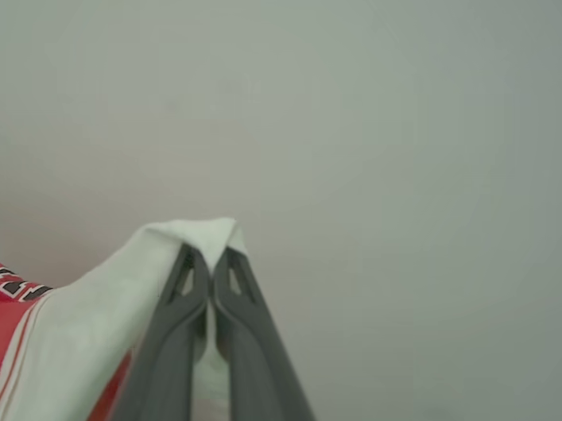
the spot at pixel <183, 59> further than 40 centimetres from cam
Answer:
no
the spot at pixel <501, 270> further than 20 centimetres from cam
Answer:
yes
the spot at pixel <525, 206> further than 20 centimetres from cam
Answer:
yes
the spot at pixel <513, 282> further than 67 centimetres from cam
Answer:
no
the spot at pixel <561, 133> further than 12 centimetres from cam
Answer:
yes
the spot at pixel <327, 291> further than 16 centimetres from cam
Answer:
yes
